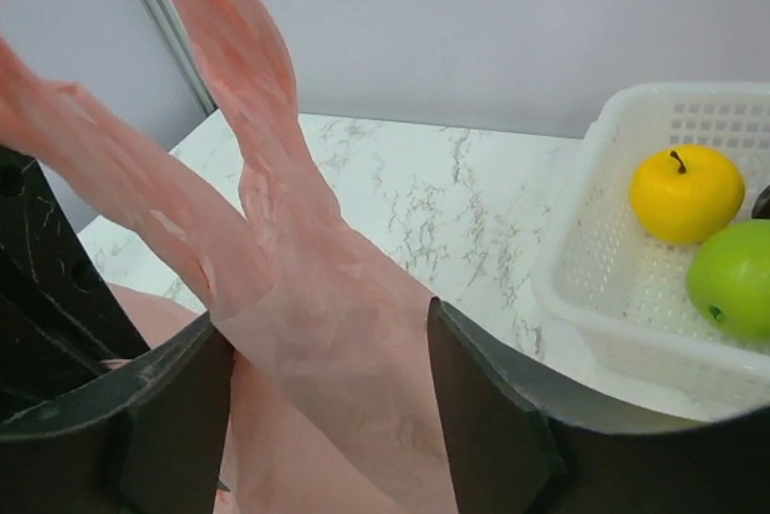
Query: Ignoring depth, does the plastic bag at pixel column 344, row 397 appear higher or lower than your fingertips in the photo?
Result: The plastic bag at pixel column 344, row 397 is lower in the photo.
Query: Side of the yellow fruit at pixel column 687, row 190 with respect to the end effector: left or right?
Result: I'd say right.
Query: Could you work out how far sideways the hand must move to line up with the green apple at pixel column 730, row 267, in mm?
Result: Looks like 259 millimetres right.
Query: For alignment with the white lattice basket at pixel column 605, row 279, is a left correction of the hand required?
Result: No.
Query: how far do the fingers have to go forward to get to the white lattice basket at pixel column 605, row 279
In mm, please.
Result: Still 162 millimetres.
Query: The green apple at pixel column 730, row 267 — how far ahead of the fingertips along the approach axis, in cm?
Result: About 12.4 centimetres.
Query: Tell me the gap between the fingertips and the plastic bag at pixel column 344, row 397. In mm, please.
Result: My estimate: 28 millimetres.
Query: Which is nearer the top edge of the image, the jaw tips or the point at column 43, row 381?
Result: The jaw tips are closer to the top edge than the point at column 43, row 381.
